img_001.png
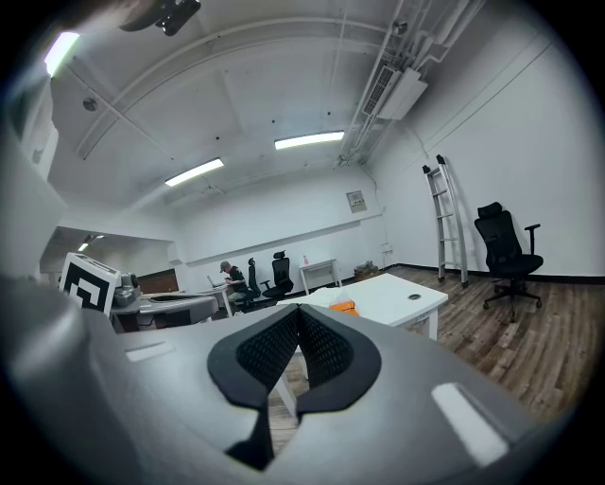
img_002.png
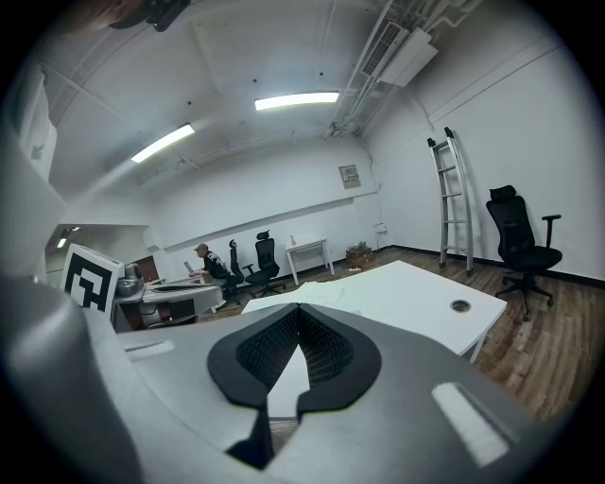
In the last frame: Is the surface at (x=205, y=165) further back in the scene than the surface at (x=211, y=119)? Yes.
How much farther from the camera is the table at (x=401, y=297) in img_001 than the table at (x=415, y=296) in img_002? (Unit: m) 0.19 m.
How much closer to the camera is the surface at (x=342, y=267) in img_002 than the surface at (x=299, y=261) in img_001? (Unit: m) 0.43 m.
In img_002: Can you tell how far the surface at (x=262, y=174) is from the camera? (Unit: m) 2.60 m.
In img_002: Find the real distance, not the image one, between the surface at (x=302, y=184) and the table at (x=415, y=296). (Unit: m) 2.67 m.
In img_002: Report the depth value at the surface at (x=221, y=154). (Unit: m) 2.39 m.
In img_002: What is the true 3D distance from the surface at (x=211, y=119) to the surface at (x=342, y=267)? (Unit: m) 3.47 m.
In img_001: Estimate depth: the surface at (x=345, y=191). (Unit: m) 3.15 m.
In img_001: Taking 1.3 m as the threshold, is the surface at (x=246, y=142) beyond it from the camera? Yes.
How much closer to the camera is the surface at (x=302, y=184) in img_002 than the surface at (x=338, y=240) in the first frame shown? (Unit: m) 0.43 m.
